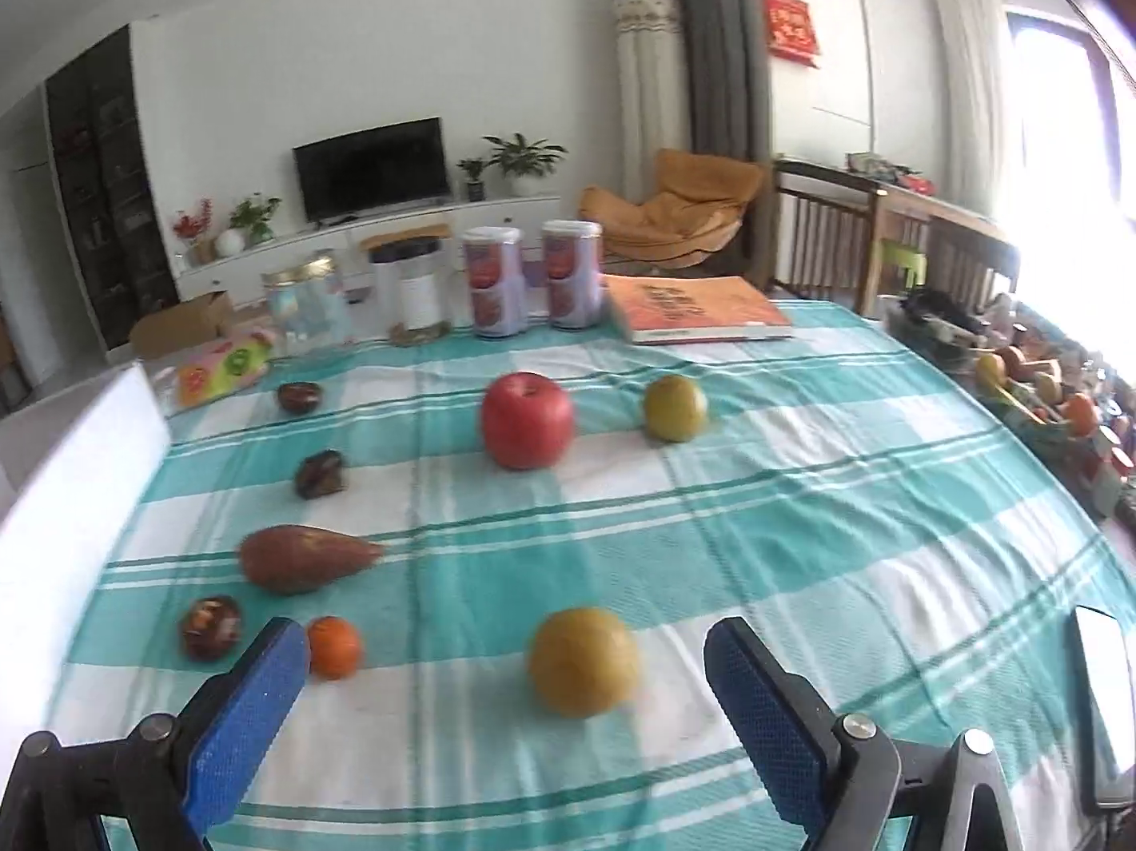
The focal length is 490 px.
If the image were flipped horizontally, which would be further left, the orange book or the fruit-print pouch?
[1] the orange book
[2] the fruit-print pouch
[1] the orange book
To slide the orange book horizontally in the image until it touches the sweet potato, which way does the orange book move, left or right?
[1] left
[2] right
[1] left
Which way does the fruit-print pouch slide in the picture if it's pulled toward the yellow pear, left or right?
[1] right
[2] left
[1] right
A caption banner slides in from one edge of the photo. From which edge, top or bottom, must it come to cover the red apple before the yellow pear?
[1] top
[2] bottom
[1] top
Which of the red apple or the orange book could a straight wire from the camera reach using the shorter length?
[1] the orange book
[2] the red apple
[2] the red apple
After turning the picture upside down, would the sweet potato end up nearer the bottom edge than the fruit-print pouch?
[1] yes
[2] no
[2] no
